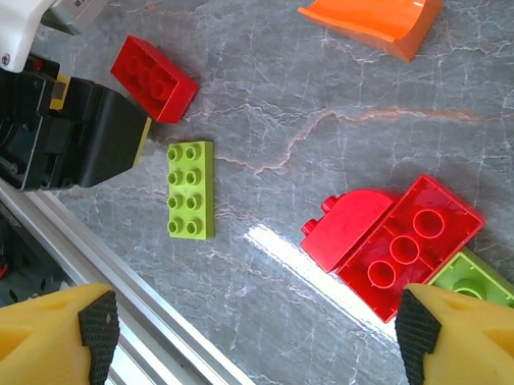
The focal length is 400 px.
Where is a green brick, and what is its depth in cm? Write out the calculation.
Pixel: (191, 201)
Endpoints: (190, 143), (190, 238)
Apparent span = 238 − 143 = 95 px
Actual span ≈ 6.2 cm
Depth = focal length × actual span / apparent span = 400 × 6.2 / 95 = 26.1 cm
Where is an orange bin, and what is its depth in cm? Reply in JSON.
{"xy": [386, 7], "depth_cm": 18.4}
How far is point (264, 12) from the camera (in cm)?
24.9
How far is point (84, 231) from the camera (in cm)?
33.4
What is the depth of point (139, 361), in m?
0.293
